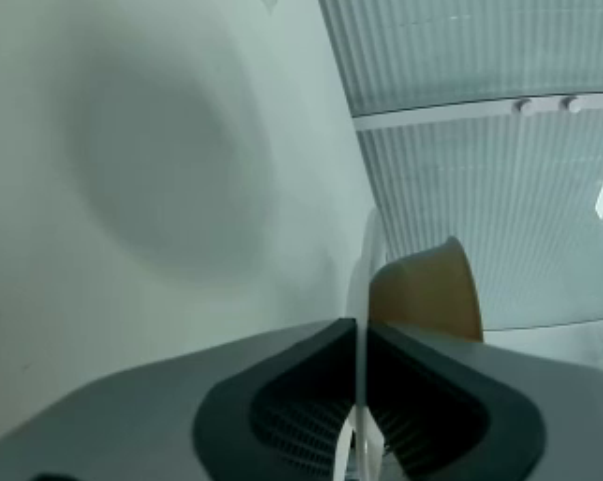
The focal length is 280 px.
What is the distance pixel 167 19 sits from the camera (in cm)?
14.8

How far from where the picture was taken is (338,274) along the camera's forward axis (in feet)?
1.414

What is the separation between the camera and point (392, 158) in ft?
2.017

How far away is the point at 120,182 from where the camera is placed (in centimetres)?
14.4

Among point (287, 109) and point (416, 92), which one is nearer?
point (287, 109)

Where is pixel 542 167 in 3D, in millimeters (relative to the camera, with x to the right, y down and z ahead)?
(553, -154, 491)

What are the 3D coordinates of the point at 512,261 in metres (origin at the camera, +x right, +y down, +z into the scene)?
(0.658, 0.089, 0.749)

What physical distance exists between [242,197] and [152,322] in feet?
0.382

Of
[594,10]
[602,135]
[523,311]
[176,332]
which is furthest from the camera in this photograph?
[523,311]

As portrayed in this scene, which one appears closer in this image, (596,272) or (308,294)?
(308,294)

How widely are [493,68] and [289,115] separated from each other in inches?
16.60

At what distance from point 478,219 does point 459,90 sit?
37.7 cm

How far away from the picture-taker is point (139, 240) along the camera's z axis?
6.16 inches

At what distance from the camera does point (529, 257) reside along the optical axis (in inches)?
28.21

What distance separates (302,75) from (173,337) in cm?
30.9

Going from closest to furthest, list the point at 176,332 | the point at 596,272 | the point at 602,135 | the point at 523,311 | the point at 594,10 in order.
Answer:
the point at 176,332, the point at 594,10, the point at 602,135, the point at 596,272, the point at 523,311

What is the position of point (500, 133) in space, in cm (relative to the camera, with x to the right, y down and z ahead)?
(42.1, -22.0, 47.5)

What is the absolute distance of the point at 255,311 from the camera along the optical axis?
0.826 ft

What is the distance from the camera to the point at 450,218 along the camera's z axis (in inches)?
27.42

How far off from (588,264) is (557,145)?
0.549 m

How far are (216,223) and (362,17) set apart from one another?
463 mm

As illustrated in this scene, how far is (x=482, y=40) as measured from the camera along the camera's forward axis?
357 mm

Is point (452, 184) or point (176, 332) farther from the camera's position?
point (452, 184)
